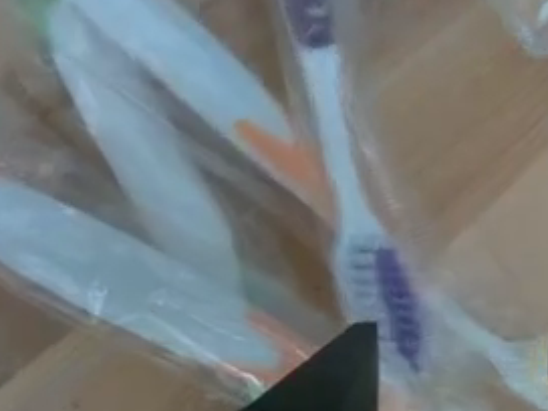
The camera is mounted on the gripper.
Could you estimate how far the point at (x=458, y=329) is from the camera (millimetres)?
Around 155 mm.
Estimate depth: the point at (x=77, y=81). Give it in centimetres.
It's about 12.1 cm away.
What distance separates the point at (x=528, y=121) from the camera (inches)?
6.2 in or so.
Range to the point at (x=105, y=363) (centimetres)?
I'd say 13.1 cm.
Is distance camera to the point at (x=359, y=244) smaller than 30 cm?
Yes
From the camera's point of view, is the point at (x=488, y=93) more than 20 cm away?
No
